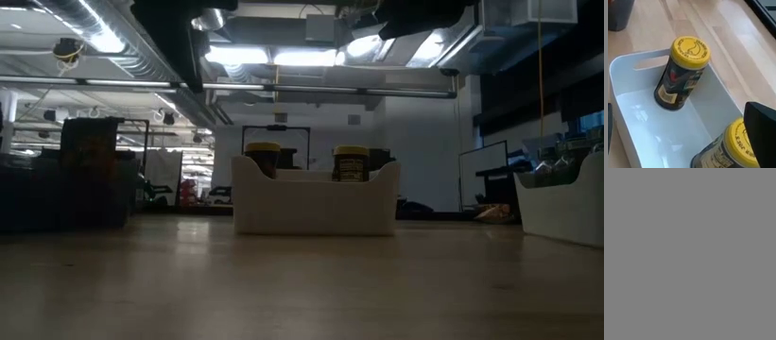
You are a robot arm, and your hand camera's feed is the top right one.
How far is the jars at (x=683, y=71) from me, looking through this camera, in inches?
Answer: Roughly 12 in from the viewpoint.
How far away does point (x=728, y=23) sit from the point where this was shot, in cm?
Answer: Maybe 57 cm.
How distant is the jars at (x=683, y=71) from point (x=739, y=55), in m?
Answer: Around 0.24 m, point to point.
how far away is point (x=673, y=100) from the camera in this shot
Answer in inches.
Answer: Somewhere near 14 in.
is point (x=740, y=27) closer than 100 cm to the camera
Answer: yep
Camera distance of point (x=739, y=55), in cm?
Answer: Point (x=739, y=55) sits about 51 cm away.
